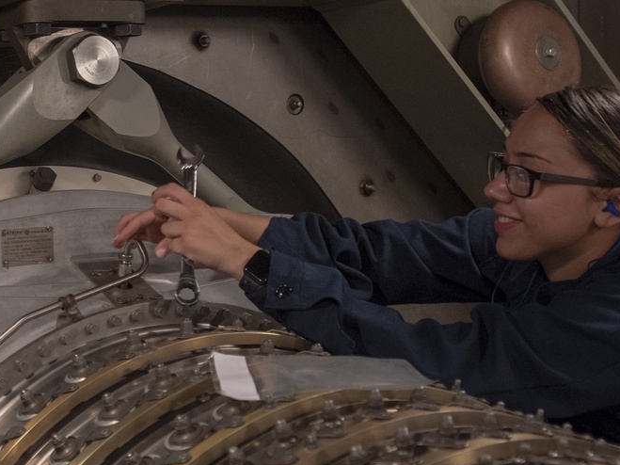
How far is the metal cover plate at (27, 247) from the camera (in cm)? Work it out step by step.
Opposite edges: (0, 248), (54, 248)
Physical size ≈ 6.6 cm
Size in the image = 54 - 0 = 54 px
Focal length ≈ 1000 px
Distance from the camera = focal length * physical size / size in the image = 1000 * 6.6 / 54 = 122.2 cm
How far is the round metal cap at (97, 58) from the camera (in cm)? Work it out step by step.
Opposite edges: (94, 34), (94, 88)
Physical size ≈ 6.7 cm
Size in the image = 88 - 34 = 54 px
Distance from the camera = focal length * physical size / size in the image = 1000 * 6.7 / 54 = 124.1 cm
